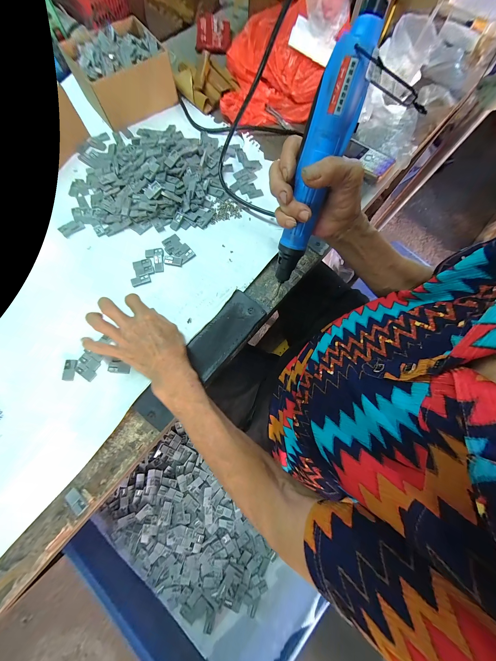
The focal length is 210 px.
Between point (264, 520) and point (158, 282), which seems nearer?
point (264, 520)

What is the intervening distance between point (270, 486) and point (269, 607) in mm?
362

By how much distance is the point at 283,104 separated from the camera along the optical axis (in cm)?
45.8

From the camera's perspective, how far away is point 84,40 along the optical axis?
38.2cm

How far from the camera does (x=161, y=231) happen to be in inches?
14.12

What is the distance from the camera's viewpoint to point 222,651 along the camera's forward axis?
36.0cm

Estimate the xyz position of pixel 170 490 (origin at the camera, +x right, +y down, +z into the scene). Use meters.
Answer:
(-0.143, 0.296, 0.390)

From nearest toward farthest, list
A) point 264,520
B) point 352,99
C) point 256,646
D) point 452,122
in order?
point 352,99 → point 264,520 → point 256,646 → point 452,122

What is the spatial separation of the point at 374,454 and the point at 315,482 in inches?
6.39

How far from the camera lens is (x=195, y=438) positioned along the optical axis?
0.230 metres

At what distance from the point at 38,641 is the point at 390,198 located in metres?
1.866

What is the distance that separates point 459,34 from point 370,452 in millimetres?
1075

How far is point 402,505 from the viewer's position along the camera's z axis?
0.442 feet

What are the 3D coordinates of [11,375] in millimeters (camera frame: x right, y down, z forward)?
(-321, 61, 286)

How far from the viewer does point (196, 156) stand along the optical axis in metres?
0.386

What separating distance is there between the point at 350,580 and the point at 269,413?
0.208 metres

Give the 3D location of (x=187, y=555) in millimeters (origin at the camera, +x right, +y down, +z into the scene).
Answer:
(-106, 393, 369)

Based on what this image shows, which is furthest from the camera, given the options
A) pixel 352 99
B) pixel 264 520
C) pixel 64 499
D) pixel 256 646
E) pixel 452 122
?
pixel 452 122

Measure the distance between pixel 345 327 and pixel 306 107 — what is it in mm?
478

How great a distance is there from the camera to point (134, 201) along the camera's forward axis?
349 mm

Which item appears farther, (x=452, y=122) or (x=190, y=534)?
(x=452, y=122)

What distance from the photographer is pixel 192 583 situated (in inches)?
14.22

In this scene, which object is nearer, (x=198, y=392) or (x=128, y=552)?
(x=198, y=392)
